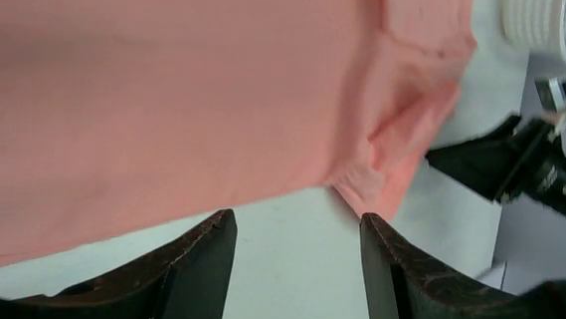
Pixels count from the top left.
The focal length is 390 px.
Query: How distant is the pale pink t-shirt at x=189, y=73 from the gripper fingertips?
1) 4.2 in 2) 2.8 in 3) 6.3 in
Result: 3
